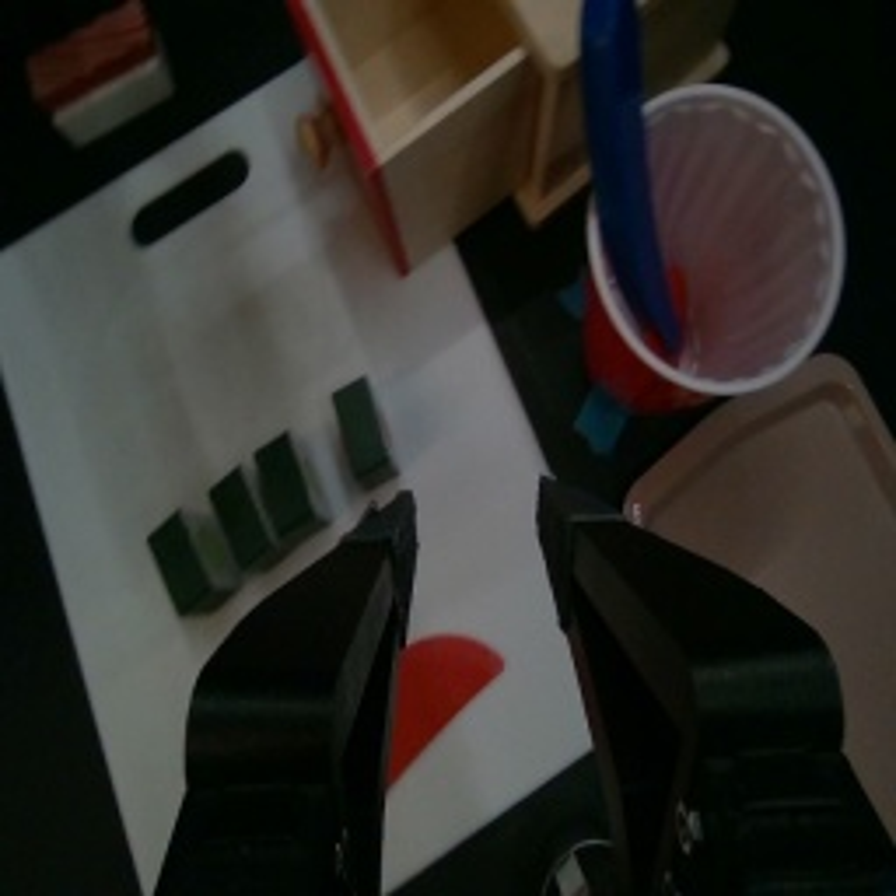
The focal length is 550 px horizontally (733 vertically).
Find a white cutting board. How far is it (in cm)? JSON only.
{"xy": [134, 379], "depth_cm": 30.7}
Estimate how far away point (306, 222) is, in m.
0.31
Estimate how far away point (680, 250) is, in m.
0.29
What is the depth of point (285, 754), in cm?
6.9
